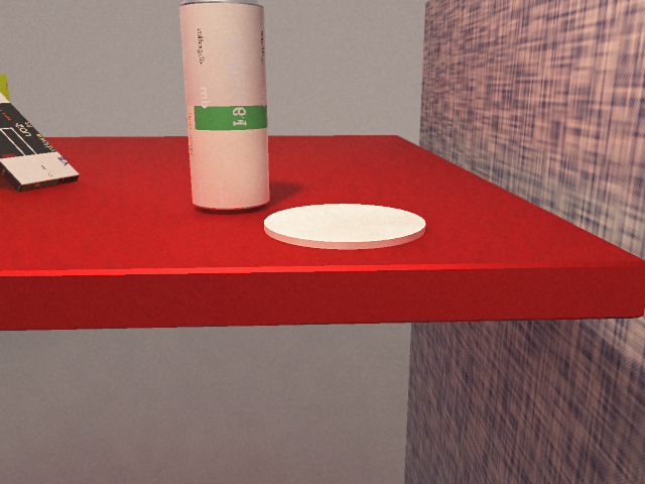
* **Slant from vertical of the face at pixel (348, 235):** 90°
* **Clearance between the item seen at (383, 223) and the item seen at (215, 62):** 2.1 cm
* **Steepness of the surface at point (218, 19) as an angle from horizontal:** 90°
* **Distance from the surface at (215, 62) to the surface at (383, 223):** 14.2 cm
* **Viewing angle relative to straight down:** 74°
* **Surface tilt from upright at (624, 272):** 0°
